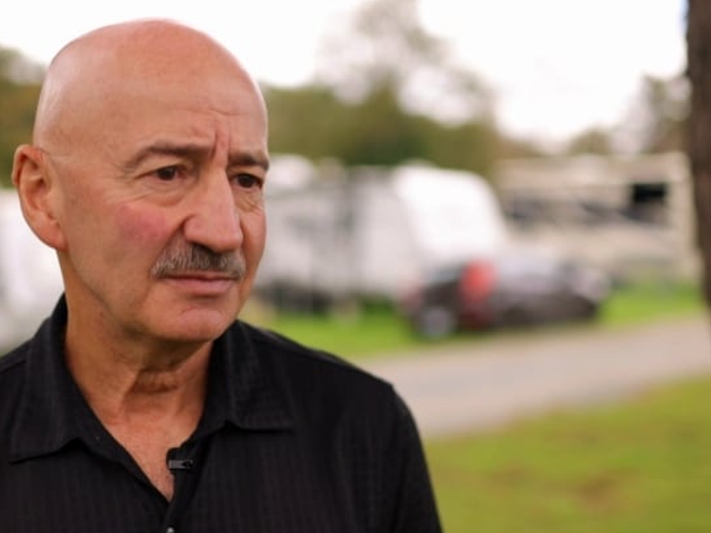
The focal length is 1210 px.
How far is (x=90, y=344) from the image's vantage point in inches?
65.6

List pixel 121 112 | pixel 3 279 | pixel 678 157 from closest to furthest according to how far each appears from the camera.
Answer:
1. pixel 121 112
2. pixel 3 279
3. pixel 678 157

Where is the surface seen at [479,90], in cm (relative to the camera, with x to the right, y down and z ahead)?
(315, -447, 3057)

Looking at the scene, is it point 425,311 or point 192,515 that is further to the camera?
point 425,311

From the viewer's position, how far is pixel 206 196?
5.02 ft

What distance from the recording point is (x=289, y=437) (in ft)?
5.44

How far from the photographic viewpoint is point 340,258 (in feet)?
75.3

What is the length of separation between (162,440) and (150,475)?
0.07 meters

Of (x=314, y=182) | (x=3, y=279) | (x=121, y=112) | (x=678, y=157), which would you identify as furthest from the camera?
(x=678, y=157)

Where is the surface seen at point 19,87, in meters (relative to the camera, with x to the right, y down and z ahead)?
(-5.51, -2.93, 19.70)

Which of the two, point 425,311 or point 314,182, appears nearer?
point 425,311

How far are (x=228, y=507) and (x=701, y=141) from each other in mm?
2134

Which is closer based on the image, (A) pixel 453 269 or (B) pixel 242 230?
(B) pixel 242 230

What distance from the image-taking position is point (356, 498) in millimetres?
1648

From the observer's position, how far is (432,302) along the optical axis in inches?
749

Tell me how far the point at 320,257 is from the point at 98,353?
69.8ft

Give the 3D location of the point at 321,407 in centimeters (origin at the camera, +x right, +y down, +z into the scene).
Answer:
(-5, 20, 172)

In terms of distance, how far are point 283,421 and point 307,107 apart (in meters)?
29.5

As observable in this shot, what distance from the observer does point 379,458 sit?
5.56 ft

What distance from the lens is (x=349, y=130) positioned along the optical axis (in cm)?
2983

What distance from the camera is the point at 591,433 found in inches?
410

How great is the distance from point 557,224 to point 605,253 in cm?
147

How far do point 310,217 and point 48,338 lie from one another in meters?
21.7
